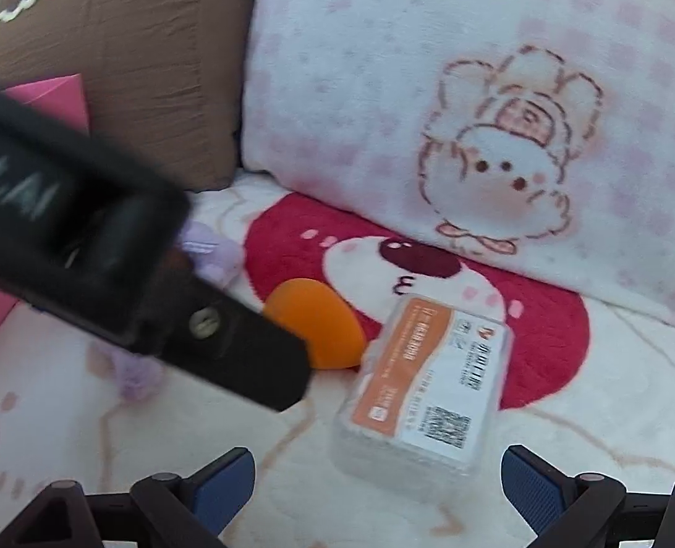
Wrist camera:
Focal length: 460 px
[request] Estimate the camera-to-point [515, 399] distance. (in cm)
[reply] 20.5
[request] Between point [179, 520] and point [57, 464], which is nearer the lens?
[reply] point [179, 520]
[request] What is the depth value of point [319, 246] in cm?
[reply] 29.2
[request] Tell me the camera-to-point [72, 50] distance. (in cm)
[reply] 28.9
